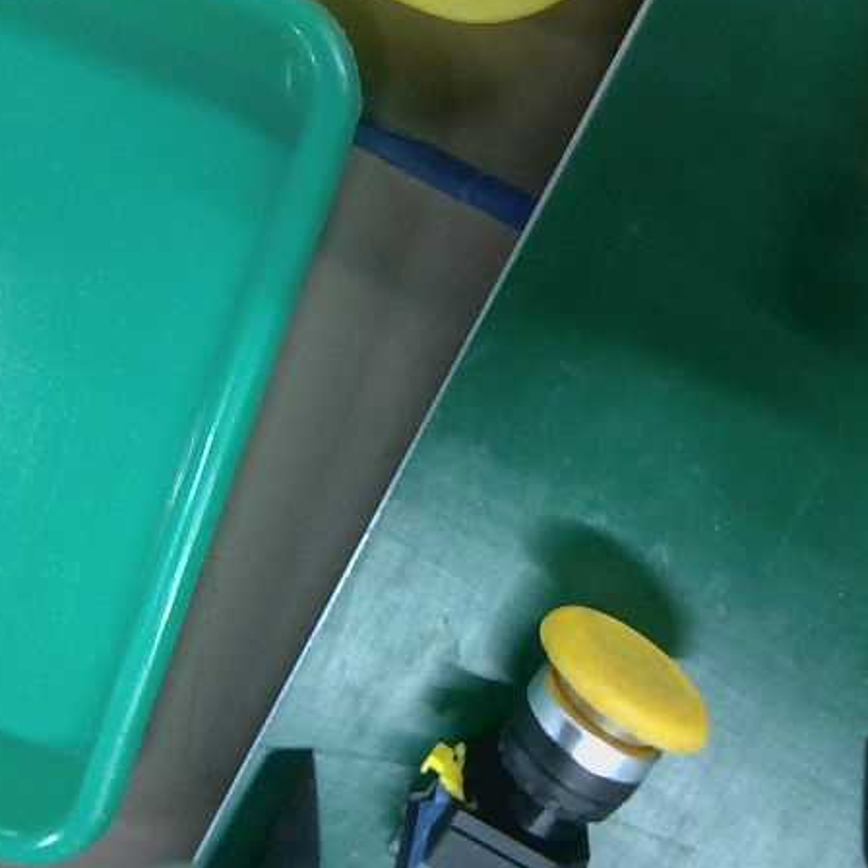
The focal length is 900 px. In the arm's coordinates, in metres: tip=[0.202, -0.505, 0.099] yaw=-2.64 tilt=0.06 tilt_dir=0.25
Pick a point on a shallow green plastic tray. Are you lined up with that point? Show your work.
Shallow green plastic tray: pixel (119, 146)
Spot straight below the gripper: (582, 723)
Offset right in the picture: about -0.123 m
Offset up in the picture: about 0.131 m
Picture right, in the arm's axes = (cos(yaw), sin(yaw)) = (cos(-2.64), sin(-2.64)) = (-0.877, -0.481)
Picture up, in the arm's axes = (-sin(yaw), cos(yaw)) = (0.481, -0.877)
Move = offset right * picture right + offset up * picture up = -0.123 * (-0.877, -0.481) + 0.131 * (0.481, -0.877) = (0.171, -0.056) m
Goal = tip + move = (0.202, -0.505) + (0.171, -0.056) = (0.373, -0.561) m
Length of the move = sqrt(0.171^2 + (-0.056)^2) = 0.180 m
Lined up (within 0.02 m)? 0.180 >= 0.02, so no
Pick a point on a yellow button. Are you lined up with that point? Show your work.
Yellow button: pixel (605, 661)
Spot straight below the gripper: (582, 723)
Offset right in the picture: about 0.005 m
Offset up in the picture: about 0.011 m
Picture right, in the arm's axes = (cos(yaw), sin(yaw)) = (cos(-2.64), sin(-2.64)) = (-0.877, -0.481)
Picture up, in the arm's axes = (-sin(yaw), cos(yaw)) = (0.481, -0.877)
Move = offset right * picture right + offset up * picture up = 0.005 * (-0.877, -0.481) + 0.011 * (0.481, -0.877) = (0.001, -0.012) m
Goal = tip + move = (0.202, -0.505) + (0.001, -0.012) = (0.203, -0.517) m
Length of the move = sqrt(0.001^2 + (-0.012)^2) = 0.012 m
Lined up (within 0.02 m)? 0.012 < 0.02, so yes
